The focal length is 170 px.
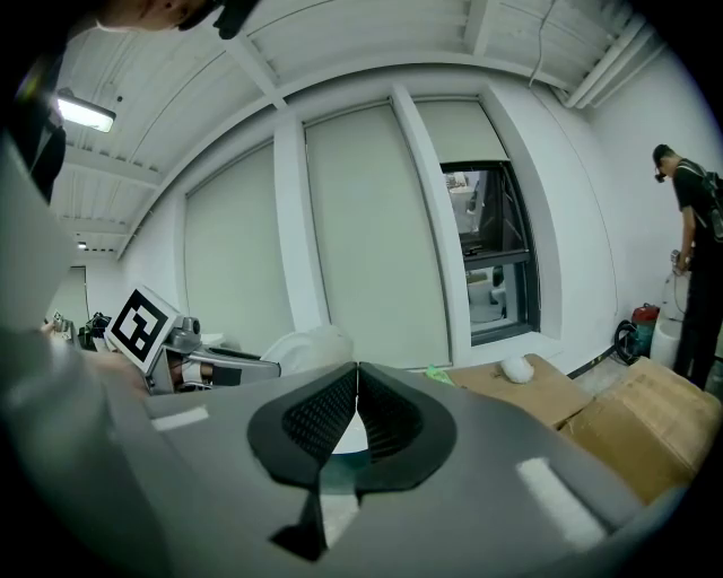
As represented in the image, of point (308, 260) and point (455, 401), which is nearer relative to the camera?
point (455, 401)

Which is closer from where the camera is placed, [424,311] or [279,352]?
[279,352]

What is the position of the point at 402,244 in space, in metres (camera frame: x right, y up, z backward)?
(0.286, 0.266, -1.113)

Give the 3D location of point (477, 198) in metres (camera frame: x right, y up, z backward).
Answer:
(1.067, 0.782, -1.279)

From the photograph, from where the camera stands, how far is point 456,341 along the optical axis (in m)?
0.914

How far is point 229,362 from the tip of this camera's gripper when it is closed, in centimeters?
14.4

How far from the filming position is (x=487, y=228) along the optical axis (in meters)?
1.323

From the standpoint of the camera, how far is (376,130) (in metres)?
1.109

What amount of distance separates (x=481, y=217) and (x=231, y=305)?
2.475m

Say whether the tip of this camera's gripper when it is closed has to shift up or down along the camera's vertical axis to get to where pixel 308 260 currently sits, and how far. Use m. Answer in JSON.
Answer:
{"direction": "up", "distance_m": 0.211}

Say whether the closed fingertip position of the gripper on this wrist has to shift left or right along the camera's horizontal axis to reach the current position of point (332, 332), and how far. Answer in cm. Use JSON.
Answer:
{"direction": "left", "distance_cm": 3.1}

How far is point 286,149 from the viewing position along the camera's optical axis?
43.27 inches

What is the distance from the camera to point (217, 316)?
1.425 metres

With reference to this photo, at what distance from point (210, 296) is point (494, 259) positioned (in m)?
2.623

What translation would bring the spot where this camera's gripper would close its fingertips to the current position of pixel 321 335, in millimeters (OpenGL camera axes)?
(-45, -17, -115)

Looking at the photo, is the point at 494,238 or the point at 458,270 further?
the point at 494,238

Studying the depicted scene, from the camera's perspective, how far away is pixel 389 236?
1.129 metres

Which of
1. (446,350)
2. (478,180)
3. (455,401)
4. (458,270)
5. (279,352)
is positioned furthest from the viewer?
(478,180)

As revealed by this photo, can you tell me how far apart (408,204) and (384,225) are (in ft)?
0.729

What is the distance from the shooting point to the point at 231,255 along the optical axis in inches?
53.38

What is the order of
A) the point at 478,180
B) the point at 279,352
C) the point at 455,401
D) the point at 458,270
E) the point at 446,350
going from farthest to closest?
1. the point at 478,180
2. the point at 446,350
3. the point at 458,270
4. the point at 279,352
5. the point at 455,401

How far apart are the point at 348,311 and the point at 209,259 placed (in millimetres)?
1553

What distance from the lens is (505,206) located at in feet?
3.891

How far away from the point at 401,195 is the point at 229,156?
1810mm

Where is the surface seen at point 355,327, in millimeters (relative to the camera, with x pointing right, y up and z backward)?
(-36, -317, -1196)

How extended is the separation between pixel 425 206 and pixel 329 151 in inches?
35.33

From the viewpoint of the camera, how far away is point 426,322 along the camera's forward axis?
1.097 m
